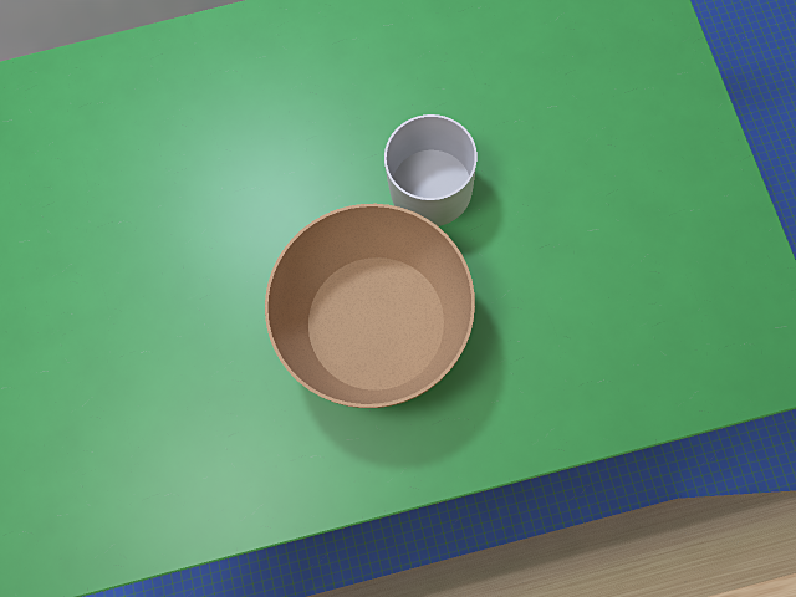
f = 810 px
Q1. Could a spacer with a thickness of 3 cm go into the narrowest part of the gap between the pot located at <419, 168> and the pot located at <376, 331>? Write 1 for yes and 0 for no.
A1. 0

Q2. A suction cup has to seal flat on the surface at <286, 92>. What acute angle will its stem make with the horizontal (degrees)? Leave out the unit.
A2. 90

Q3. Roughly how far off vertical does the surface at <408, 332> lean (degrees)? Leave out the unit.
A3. 90

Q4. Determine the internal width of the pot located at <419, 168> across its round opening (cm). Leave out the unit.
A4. 11

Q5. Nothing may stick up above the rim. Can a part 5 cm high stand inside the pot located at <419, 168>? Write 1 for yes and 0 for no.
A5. 1

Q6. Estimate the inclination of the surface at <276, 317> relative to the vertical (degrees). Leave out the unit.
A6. 10

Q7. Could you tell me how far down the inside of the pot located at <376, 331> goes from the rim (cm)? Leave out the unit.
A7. 10

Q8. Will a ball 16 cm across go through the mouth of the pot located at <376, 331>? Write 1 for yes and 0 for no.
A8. 1

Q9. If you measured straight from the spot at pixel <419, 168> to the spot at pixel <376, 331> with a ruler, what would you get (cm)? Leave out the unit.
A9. 23

